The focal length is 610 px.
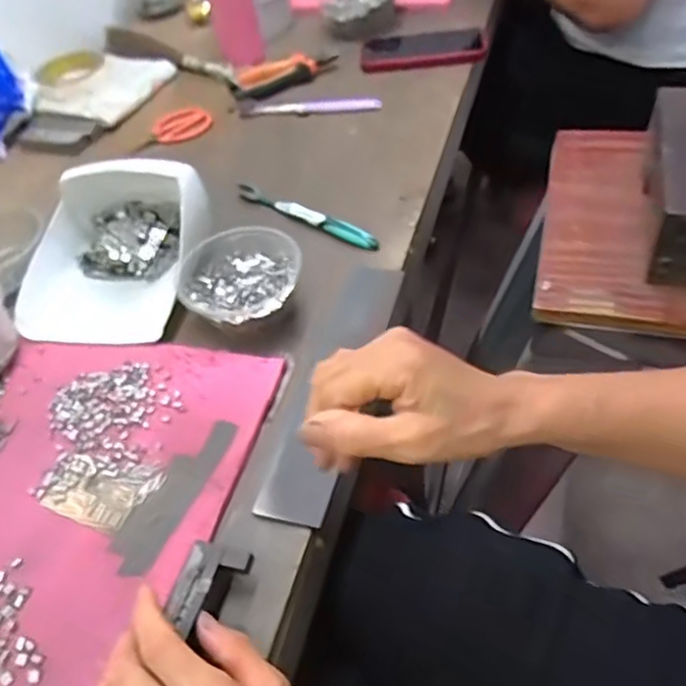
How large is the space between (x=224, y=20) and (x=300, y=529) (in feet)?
2.463

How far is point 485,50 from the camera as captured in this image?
31.00 inches

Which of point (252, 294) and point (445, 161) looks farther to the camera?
point (445, 161)

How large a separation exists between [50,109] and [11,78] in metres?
0.054

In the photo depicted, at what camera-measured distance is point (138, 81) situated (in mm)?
849

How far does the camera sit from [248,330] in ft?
1.680

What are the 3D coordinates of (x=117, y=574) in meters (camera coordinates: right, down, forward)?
(-0.147, 0.151, 0.397)

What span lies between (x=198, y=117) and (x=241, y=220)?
21.3 cm

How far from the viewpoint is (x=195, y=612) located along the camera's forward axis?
35.7 centimetres

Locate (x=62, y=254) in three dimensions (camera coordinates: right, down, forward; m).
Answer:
(-0.273, -0.086, 0.593)

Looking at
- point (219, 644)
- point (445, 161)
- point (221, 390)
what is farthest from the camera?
point (445, 161)

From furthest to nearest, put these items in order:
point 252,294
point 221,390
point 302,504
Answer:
point 252,294, point 221,390, point 302,504

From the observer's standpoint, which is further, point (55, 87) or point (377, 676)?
point (55, 87)

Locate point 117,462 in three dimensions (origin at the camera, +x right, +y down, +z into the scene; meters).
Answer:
(-0.166, 0.088, 0.449)

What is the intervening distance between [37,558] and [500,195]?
1.356m

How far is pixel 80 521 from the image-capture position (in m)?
0.423

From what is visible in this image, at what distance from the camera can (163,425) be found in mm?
464

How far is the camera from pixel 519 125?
3.360ft

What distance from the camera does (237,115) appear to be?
2.565 ft

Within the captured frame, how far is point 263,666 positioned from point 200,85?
0.752 meters

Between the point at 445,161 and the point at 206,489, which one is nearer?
the point at 206,489

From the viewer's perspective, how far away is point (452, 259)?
1475 mm

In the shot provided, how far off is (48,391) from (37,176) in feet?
1.219
